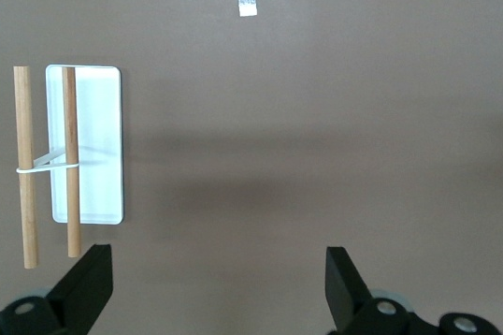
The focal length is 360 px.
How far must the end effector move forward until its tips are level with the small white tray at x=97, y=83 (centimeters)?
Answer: 36.8 cm.
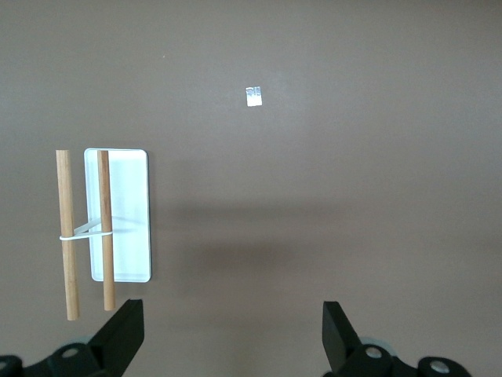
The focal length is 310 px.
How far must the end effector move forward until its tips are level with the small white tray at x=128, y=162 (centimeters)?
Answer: 36.6 cm.
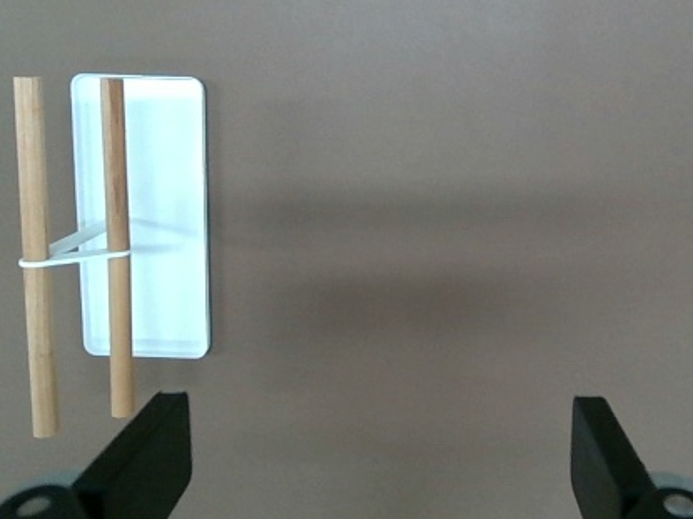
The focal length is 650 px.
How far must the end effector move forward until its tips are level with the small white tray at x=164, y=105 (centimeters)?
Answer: 36.8 cm.
